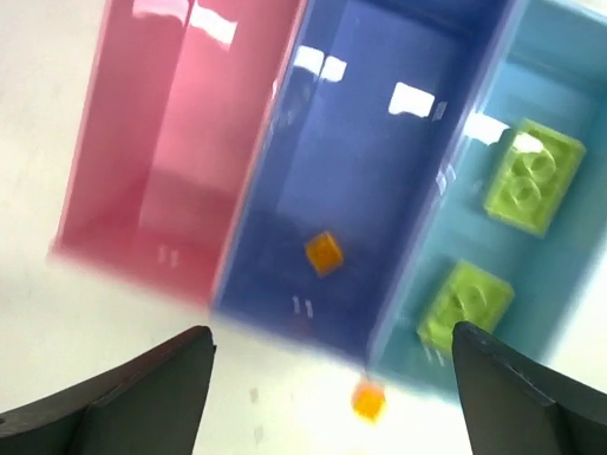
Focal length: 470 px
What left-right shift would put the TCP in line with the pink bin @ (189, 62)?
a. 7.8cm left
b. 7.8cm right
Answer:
a.
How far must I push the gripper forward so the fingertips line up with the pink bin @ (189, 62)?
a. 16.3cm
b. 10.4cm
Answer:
a.
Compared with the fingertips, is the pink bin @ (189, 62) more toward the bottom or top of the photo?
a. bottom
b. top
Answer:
b.
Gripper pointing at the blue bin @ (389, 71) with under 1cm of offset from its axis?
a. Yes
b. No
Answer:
b.
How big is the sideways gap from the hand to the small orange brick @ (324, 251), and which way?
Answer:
0.8cm left
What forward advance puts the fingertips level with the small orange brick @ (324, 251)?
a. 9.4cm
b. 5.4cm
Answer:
a.
